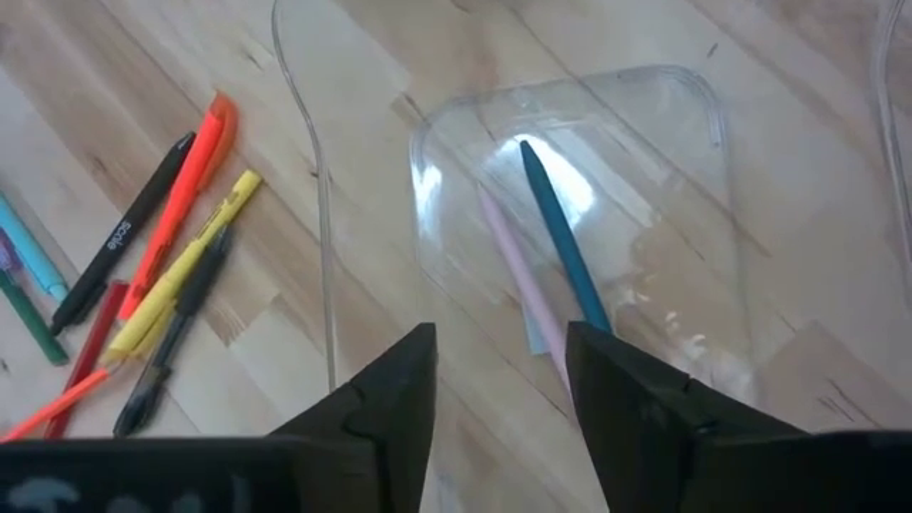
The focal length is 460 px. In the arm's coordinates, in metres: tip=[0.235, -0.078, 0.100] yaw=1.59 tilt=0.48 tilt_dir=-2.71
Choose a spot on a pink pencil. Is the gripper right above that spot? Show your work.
Pink pencil: pixel (530, 291)
Spot straight below the gripper: (529, 315)
Error right in the picture ≈ 0.001 m
Error up in the picture ≈ 0.012 m
Picture right, in the arm's axes = (cos(yaw), sin(yaw)) = (cos(1.59), sin(1.59)) = (-0.019, 1.000)
Picture up, in the arm's axes = (-sin(yaw), cos(yaw)) = (-1.000, -0.019)
Move = error right × picture right + error up × picture up = 0.001 × (-0.019, 1.000) + 0.012 × (-1.000, -0.019) = (-0.012, 0.001) m
Goal = tip + move = (0.235, -0.078) + (-0.012, 0.001) = (0.223, -0.077) m
Length of the move = √((-0.012)² + 0.001²) = 0.012 m
Lined up (within 0.02 m)? 0.012 < 0.02, so yes
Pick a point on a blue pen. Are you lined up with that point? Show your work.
Blue pen: pixel (33, 257)
Spot straight below the gripper: (529, 315)
Error right in the picture ≈ -0.292 m
Error up in the picture ≈ 0.033 m
Picture right, in the arm's axes = (cos(yaw), sin(yaw)) = (cos(1.59), sin(1.59)) = (-0.019, 1.000)
Picture up, in the arm's axes = (-sin(yaw), cos(yaw)) = (-1.000, -0.019)
Move = error right × picture right + error up × picture up = -0.292 × (-0.019, 1.000) + 0.033 × (-1.000, -0.019) = (-0.027, -0.293) m
Goal = tip + move = (0.235, -0.078) + (-0.027, -0.293) = (0.208, -0.371) m
Length of the move = √((-0.027)² + (-0.293)²) = 0.294 m
Lined up (within 0.02 m)? 0.294 ≥ 0.02, so no
